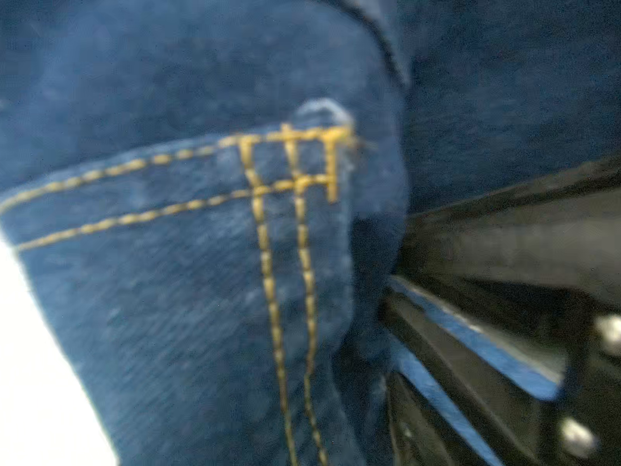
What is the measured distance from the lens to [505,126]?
0.282ft

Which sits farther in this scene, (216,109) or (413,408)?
(413,408)

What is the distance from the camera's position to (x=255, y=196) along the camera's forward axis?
5.1 cm

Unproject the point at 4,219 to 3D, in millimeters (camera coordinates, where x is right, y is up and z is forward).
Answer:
(-55, 2, 45)

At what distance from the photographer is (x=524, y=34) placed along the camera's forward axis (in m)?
0.08

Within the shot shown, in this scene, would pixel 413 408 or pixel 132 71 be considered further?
pixel 413 408

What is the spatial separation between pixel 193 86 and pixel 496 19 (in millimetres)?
91

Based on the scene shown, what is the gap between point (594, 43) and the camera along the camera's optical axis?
0.08 meters

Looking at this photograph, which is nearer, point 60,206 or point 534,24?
point 60,206

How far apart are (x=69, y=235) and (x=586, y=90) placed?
0.14 m

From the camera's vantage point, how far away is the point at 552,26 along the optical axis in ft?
0.27

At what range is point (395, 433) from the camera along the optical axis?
86mm

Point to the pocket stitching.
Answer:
[302,242]

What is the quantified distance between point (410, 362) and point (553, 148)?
0.262 feet

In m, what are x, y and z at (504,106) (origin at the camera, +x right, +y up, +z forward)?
(0.062, 0.038, 0.085)

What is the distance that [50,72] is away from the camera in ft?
0.14

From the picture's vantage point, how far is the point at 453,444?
62mm

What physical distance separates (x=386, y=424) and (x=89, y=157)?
0.350 ft
